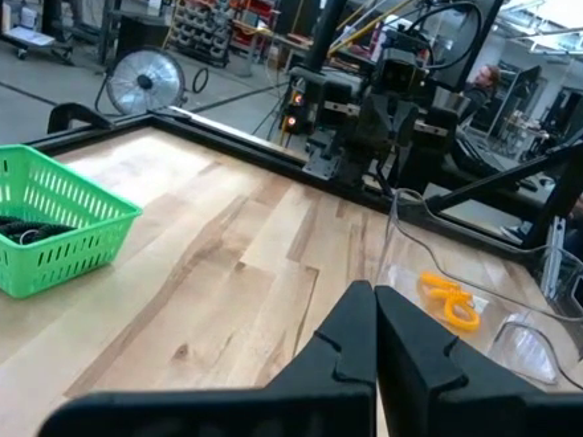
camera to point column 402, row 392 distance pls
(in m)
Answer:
Estimated at 0.073 metres.
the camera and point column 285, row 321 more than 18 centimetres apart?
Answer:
yep
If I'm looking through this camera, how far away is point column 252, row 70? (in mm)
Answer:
It's 3713 millimetres away.
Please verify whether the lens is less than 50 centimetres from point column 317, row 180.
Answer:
nope
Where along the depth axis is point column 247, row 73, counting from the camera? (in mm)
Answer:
Approximately 3713 millimetres.
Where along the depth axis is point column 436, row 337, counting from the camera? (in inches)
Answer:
I'd say 2.9 inches.
